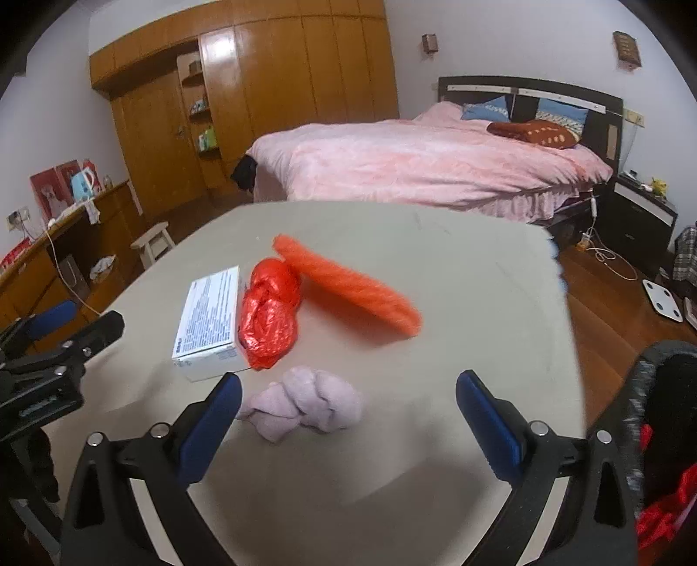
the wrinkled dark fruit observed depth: not visible
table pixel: (435,270)
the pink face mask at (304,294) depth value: not in frame
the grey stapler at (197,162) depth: grey stapler not visible
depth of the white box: 19 cm
